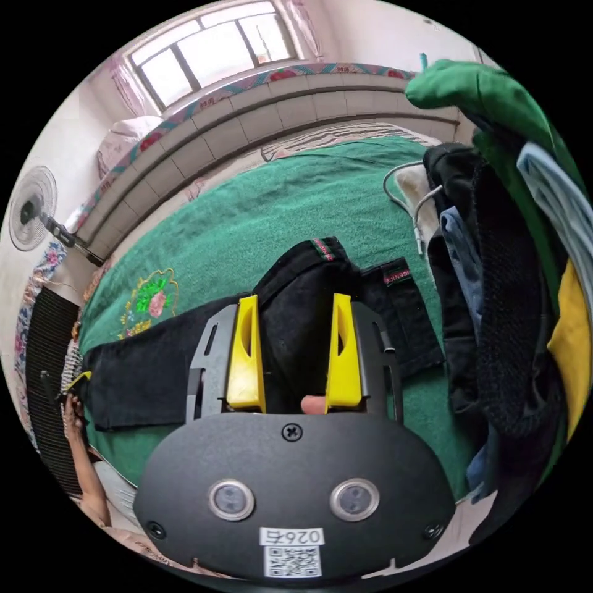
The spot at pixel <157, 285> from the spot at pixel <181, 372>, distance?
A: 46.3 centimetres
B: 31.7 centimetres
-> B
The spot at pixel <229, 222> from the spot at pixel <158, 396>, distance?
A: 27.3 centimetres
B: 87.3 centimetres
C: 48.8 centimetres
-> C
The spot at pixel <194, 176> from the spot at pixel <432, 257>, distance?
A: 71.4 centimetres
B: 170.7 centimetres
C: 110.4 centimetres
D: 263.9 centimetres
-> B
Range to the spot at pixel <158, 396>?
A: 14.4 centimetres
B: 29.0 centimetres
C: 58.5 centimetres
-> B
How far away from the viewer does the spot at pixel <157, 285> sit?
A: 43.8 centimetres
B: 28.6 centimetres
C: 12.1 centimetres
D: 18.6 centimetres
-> A
